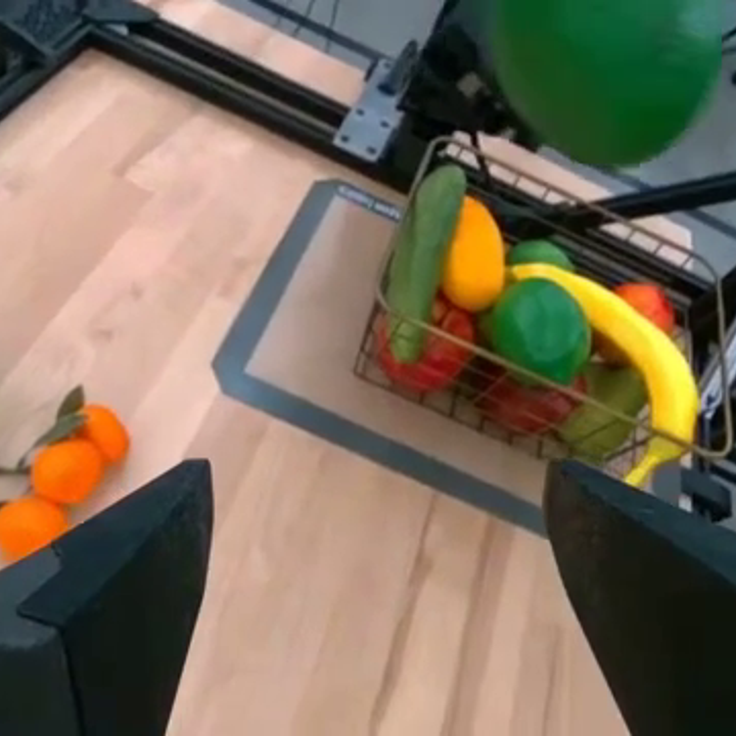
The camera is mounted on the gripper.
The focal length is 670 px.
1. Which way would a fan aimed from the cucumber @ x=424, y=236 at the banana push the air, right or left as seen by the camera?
Right
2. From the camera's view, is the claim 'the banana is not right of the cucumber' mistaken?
Yes
